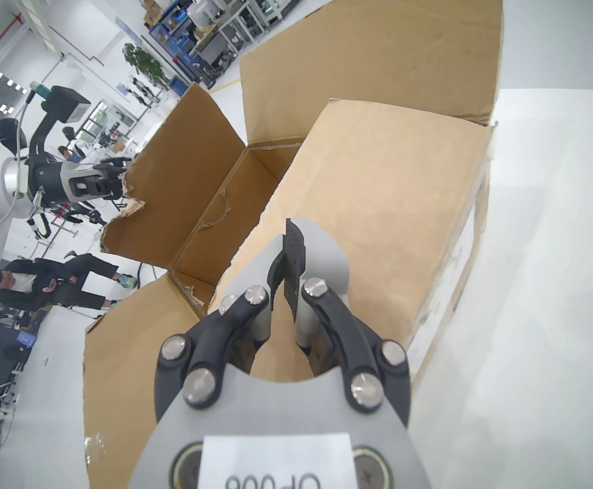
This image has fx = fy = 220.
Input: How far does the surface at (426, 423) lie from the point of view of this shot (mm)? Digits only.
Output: 203
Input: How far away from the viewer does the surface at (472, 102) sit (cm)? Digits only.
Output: 14.3
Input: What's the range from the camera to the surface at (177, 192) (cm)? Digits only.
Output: 28.8
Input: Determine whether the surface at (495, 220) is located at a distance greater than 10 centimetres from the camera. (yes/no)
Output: yes
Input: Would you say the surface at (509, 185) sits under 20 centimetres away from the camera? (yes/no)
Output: no
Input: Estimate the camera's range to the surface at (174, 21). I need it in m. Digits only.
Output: 3.891
